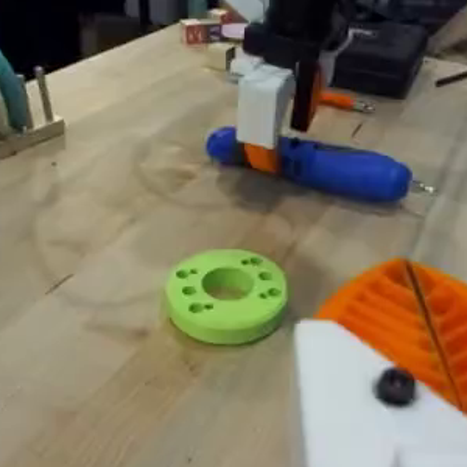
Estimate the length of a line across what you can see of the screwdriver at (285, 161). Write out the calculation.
Actual span ~ 23.5 cm
Edges: (207, 148), (432, 187)
Apparent span = sqrt((432 - 207)**2 + (187 - 148)**2) = 228 px
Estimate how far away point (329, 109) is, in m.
0.733
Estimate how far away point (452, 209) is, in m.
0.551
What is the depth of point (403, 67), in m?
0.749
